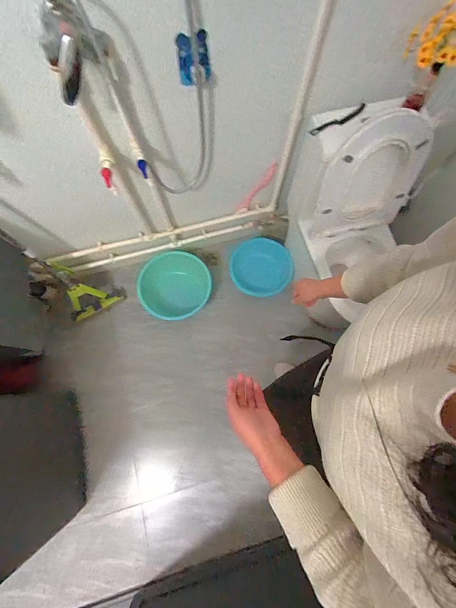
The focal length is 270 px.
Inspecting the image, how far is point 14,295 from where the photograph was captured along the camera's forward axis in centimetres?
127.4

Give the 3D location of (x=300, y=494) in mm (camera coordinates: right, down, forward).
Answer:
(104, 270, 378)

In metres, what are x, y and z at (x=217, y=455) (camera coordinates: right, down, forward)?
(-0.051, 0.709, 1.240)

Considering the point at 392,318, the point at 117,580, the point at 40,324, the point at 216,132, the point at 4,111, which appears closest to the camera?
the point at 392,318

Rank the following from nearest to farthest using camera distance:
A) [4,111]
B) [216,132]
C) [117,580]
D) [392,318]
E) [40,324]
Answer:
[392,318], [4,111], [216,132], [117,580], [40,324]

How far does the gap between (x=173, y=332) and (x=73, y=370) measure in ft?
1.767

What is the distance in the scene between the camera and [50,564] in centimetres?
108.2

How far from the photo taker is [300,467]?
0.399 m

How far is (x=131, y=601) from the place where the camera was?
1.057 m

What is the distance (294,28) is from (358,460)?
973mm

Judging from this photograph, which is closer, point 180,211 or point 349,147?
point 349,147

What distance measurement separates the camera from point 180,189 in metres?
1.036

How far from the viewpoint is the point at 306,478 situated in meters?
0.392

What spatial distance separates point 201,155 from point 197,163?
34 millimetres

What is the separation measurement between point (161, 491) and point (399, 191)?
1.576m

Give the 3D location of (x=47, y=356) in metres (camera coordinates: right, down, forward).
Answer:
(-0.915, 0.268, 1.349)

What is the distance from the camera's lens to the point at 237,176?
1120 millimetres

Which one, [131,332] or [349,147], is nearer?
[349,147]

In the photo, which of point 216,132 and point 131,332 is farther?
point 131,332

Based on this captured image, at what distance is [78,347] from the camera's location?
1.387m

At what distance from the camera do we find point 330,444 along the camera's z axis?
293mm

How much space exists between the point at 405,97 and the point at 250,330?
3.500 ft

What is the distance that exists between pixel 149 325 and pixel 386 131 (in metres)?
1.239
